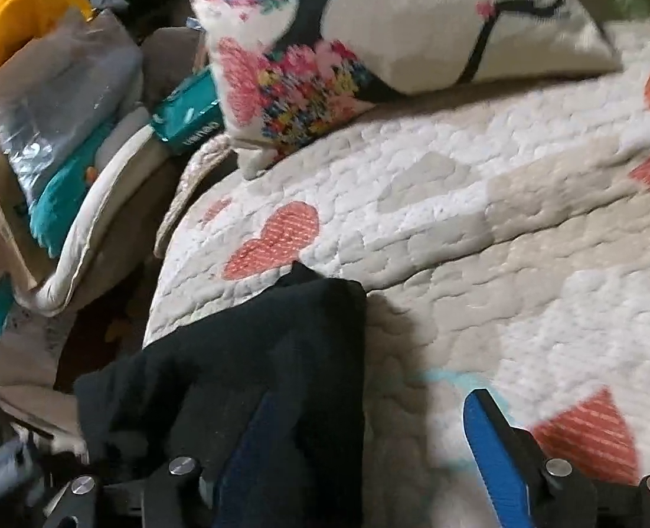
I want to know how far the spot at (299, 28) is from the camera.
0.253 meters or so.

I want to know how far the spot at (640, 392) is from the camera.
0.104 meters or so.

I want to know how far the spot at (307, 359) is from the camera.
0.152 meters or so.

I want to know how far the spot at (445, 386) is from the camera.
0.161 meters or so.

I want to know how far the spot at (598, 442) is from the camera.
0.105 meters or so.

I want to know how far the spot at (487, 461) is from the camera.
0.081 meters or so.

